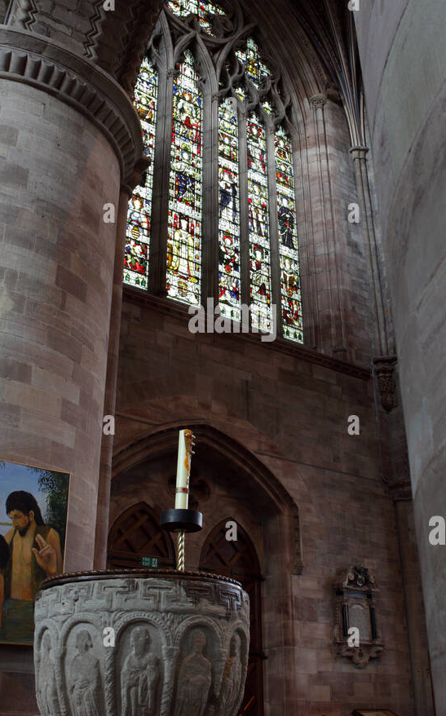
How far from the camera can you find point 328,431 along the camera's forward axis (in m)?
12.4

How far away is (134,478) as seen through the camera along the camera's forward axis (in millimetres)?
10163

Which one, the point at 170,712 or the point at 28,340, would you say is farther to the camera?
the point at 28,340

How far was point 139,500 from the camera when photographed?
33.3 feet

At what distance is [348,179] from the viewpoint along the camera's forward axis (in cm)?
1497

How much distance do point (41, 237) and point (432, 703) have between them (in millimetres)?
9599

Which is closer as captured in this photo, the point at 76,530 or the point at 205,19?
the point at 76,530

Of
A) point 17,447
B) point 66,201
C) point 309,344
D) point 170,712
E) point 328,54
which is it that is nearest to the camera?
point 170,712

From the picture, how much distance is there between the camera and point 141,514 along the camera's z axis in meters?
10.2

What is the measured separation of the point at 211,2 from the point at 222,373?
25.0 ft

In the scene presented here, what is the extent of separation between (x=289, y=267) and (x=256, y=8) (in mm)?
5337

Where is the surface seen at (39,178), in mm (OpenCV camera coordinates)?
(-1553, -1523, 6714)

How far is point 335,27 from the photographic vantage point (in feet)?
52.2

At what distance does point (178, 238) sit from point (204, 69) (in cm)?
371

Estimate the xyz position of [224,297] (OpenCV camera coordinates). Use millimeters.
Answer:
(26, -941, 12235)

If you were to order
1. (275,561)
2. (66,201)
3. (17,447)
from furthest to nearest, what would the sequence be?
(275,561), (66,201), (17,447)

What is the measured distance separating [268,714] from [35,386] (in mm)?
6520

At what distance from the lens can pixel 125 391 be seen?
9984 mm

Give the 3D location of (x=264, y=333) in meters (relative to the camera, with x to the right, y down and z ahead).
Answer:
(0.63, -0.37, 12.04)

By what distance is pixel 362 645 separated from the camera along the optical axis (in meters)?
11.2

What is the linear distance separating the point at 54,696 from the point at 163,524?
894 millimetres

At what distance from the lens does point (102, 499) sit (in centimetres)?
689

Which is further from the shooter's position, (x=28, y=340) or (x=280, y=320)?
(x=280, y=320)
